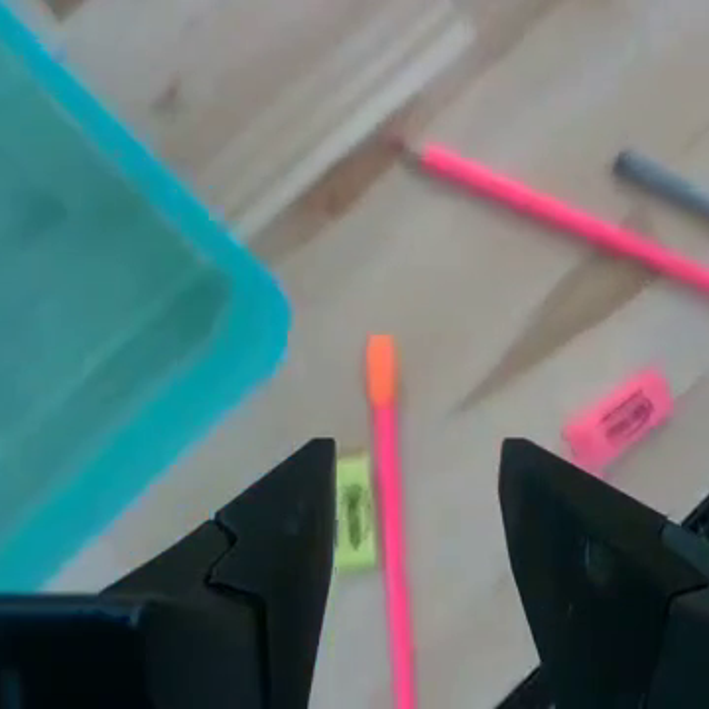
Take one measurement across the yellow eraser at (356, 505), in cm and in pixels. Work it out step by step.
Real span ~ 5.0 cm
Edge pixels: (356, 453), (356, 572)
Span in pixels = 572 - 453 = 119 px
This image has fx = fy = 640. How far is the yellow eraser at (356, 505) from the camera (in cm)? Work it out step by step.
Depth = focal length * real span / span in pixels = 640 * 5.0 / 119 = 26.9 cm
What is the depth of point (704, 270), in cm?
27.6
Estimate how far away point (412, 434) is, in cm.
25.6
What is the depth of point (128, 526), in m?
0.232
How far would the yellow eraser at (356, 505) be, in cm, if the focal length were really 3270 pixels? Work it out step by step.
Depth = focal length * real span / span in pixels = 3270 * 5.0 / 119 = 137.4 cm
